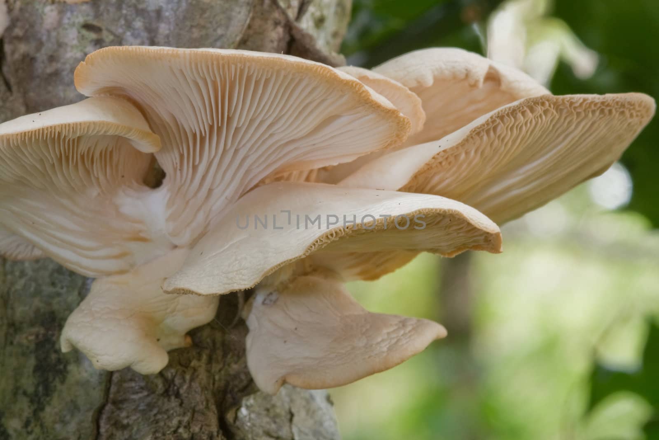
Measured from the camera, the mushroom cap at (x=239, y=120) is 23.3 cm away.
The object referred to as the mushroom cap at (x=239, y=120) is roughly 8.8 cm long.
